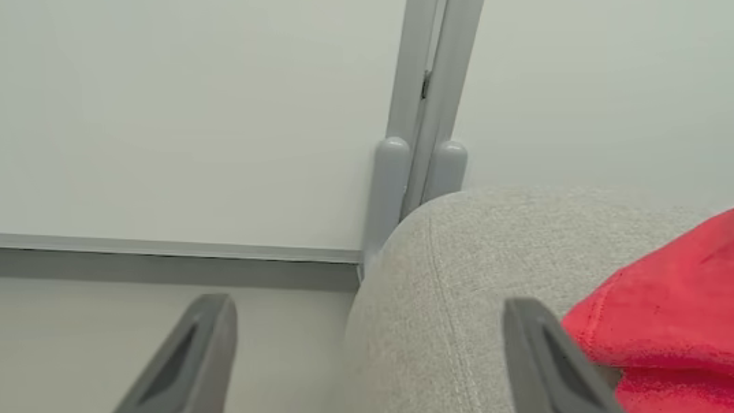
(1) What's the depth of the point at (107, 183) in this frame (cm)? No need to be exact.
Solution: Somewhere near 75 cm.
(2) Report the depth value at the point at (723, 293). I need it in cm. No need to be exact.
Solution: Estimated at 26 cm.
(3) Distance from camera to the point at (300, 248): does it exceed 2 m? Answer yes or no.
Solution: no
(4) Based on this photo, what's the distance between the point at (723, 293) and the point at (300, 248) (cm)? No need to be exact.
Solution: About 61 cm apart.
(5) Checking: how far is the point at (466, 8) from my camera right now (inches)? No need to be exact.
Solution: About 28 in from the camera.
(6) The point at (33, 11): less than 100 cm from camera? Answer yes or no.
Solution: yes
